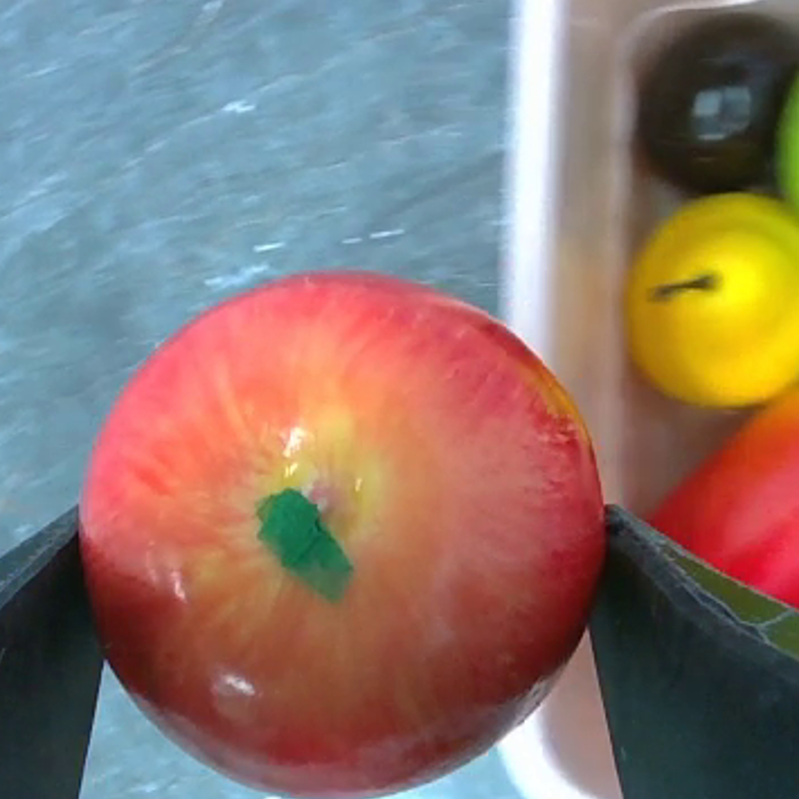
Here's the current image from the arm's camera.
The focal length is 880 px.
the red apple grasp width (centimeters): 7.3
